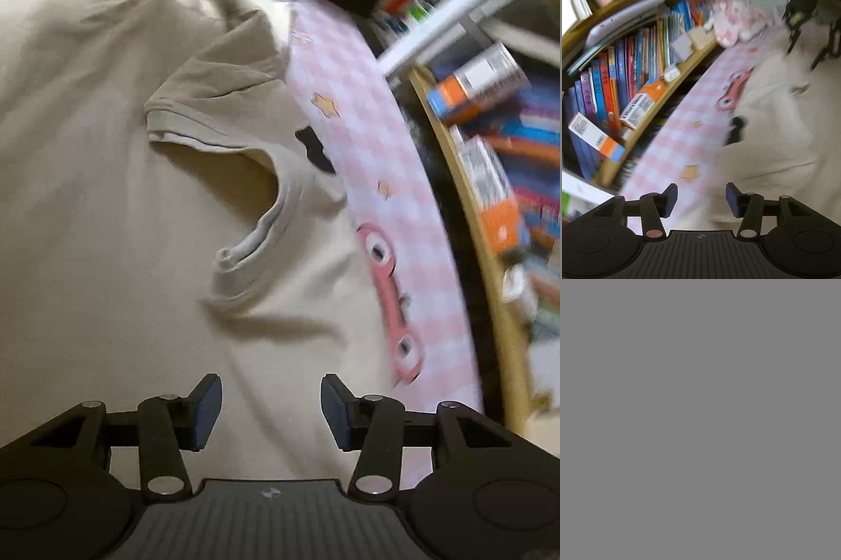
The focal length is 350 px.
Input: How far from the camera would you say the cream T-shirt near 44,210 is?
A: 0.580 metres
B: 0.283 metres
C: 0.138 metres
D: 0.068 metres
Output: C: 0.138 metres
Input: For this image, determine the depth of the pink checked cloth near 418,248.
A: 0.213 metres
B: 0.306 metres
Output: B: 0.306 metres
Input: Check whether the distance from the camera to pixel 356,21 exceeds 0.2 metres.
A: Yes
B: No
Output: A: Yes
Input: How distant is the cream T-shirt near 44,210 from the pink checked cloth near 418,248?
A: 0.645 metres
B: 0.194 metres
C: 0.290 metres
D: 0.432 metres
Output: C: 0.290 metres
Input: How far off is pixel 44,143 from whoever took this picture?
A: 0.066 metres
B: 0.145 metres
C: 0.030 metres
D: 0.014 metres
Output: B: 0.145 metres
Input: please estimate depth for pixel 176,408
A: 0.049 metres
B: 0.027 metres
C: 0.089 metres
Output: C: 0.089 metres
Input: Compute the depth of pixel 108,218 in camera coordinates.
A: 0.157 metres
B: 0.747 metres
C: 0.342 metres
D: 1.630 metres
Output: A: 0.157 metres
